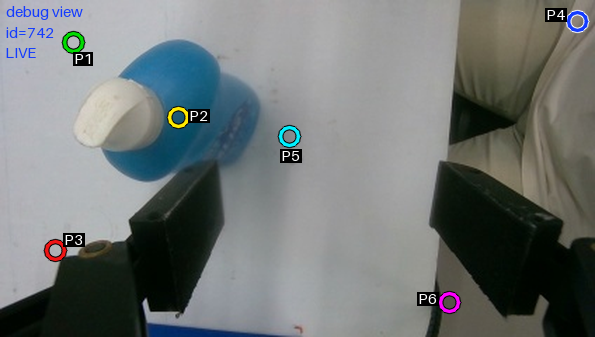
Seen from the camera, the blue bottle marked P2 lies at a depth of 15.3cm.
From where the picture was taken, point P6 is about 59.5cm away.
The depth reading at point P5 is 31.9cm.
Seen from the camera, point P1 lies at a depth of 31.7cm.
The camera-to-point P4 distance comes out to 38.0cm.
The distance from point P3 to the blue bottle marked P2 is 30.4cm.
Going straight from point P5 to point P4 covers 39.5cm.
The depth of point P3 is 33.8cm.
